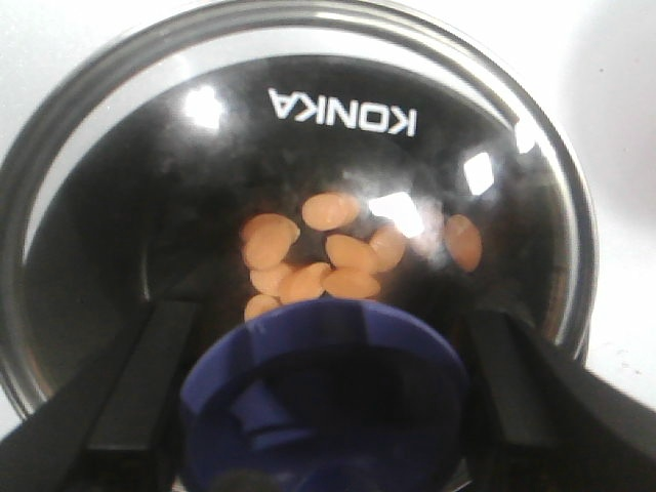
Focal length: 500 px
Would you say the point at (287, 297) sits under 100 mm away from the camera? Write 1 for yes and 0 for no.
0
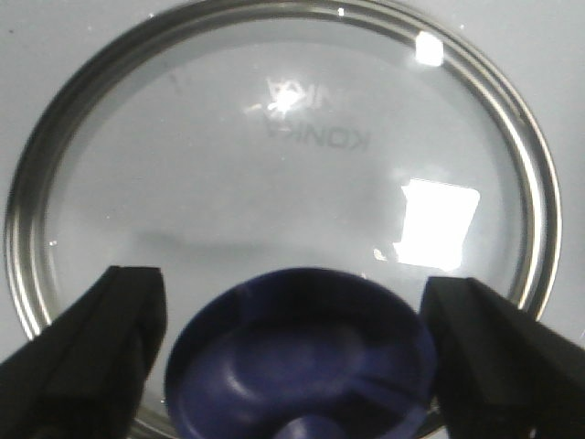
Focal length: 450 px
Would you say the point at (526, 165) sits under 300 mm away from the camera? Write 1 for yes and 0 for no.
1
